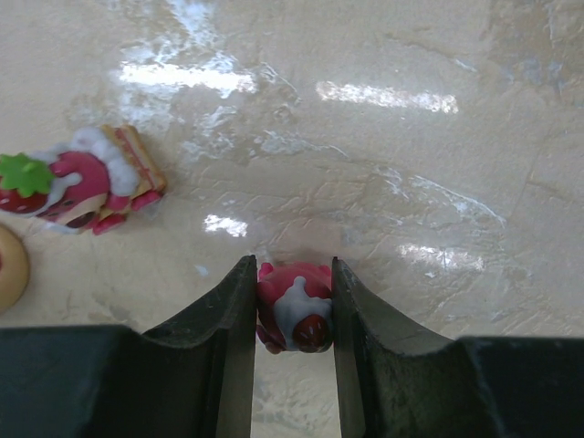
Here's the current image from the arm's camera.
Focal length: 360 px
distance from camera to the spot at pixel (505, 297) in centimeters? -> The spot at pixel (505, 297) sits about 18.3cm away.
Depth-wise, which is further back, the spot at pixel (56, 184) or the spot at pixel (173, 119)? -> I'd go with the spot at pixel (173, 119).
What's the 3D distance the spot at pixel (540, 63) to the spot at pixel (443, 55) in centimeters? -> Estimated: 4.2cm.
